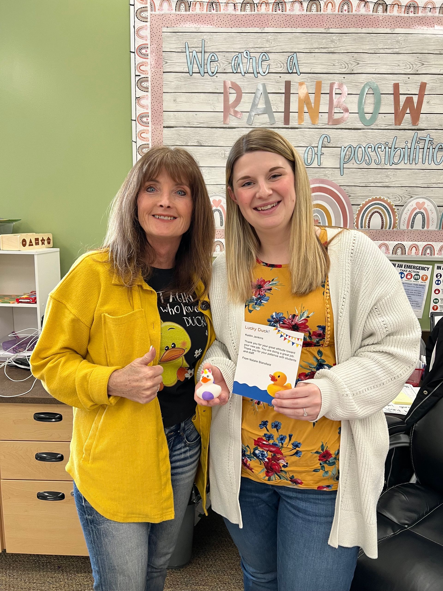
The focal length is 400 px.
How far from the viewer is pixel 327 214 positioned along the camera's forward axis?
2.16 m

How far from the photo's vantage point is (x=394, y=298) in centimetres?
105

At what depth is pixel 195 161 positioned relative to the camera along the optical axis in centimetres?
123

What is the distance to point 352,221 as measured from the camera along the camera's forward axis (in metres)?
2.16

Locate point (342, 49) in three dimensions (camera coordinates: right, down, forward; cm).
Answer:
(62, -125, 204)

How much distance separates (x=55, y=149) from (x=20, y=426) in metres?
1.45

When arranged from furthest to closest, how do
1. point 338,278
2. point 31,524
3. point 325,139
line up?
1. point 325,139
2. point 31,524
3. point 338,278

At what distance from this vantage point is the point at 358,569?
126cm

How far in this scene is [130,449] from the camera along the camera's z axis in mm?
1083

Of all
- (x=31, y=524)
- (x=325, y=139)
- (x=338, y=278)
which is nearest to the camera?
(x=338, y=278)

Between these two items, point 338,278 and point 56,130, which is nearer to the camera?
point 338,278

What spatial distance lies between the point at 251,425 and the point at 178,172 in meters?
0.76

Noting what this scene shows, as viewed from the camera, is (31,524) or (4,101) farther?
(4,101)

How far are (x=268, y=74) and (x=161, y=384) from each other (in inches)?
67.8

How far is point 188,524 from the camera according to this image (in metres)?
1.85

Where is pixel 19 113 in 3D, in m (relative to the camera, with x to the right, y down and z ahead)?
(-1.10, -0.99, 2.18)

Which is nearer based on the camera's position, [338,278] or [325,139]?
[338,278]

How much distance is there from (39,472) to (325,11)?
258cm

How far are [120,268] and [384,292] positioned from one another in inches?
28.2

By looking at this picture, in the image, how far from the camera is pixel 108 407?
1098 millimetres

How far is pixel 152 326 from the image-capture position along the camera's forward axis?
1.13 m

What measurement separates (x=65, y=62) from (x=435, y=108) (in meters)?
1.96

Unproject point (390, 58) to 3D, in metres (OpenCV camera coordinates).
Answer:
(0.87, -1.21, 2.04)
